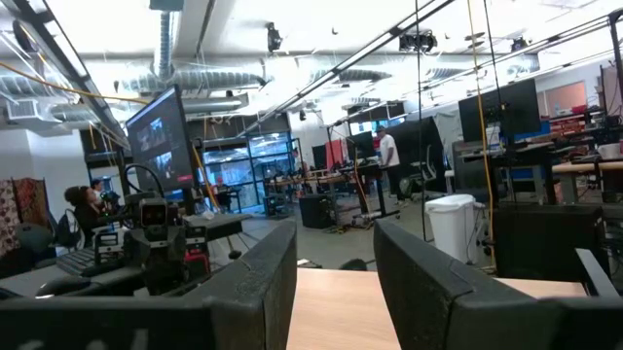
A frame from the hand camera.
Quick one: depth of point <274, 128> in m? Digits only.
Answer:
5.33
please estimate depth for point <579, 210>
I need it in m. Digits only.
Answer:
2.04
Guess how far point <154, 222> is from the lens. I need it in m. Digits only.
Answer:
0.59
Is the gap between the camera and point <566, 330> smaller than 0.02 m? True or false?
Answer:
False
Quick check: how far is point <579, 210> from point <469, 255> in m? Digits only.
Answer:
0.92
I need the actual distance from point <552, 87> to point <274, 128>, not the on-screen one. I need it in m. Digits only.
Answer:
4.50
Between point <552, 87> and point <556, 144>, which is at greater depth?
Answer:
point <552, 87>
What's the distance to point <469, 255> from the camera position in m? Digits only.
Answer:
2.74
